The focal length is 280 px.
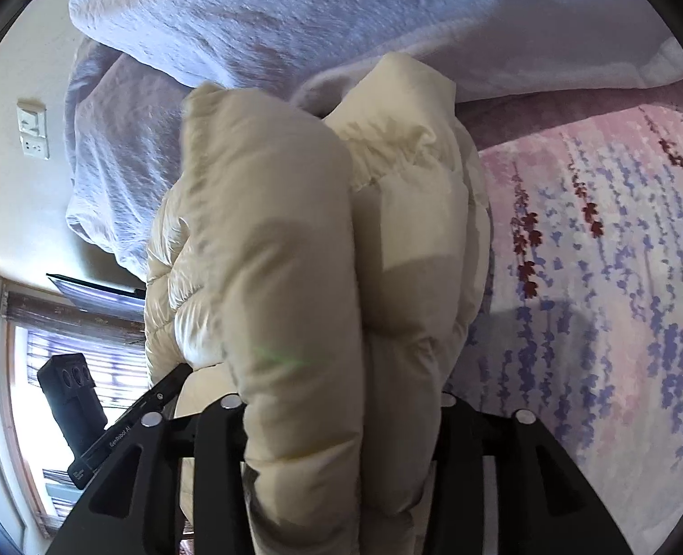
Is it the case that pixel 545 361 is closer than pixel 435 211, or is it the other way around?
pixel 435 211

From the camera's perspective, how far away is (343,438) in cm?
6.1

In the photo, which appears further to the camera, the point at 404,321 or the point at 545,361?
the point at 545,361

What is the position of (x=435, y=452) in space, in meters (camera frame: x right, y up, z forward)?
(0.029, -0.054, 0.069)

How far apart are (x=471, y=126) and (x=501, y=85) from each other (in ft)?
0.145

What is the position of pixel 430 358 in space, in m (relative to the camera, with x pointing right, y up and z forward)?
(0.025, -0.022, 0.071)

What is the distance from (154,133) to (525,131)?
1.013 feet

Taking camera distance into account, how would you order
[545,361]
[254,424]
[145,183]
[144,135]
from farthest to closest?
[145,183]
[144,135]
[545,361]
[254,424]

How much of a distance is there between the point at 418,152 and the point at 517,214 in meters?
0.089

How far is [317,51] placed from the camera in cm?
10.7

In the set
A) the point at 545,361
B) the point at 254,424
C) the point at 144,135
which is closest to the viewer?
the point at 254,424

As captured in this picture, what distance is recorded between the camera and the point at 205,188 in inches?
2.39

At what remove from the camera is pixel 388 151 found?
2.98 inches

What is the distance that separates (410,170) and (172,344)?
0.234 m

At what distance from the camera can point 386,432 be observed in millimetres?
68

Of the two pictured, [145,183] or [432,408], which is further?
[145,183]

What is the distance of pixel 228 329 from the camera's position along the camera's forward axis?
0.197 ft

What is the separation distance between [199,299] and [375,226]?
0.437 feet

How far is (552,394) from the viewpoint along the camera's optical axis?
0.317 ft

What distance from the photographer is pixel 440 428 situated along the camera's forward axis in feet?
0.240

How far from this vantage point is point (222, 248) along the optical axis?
6.0 centimetres

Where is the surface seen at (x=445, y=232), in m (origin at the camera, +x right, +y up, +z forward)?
(0.028, 0.012, 0.071)

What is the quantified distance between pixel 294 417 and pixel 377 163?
0.073 metres
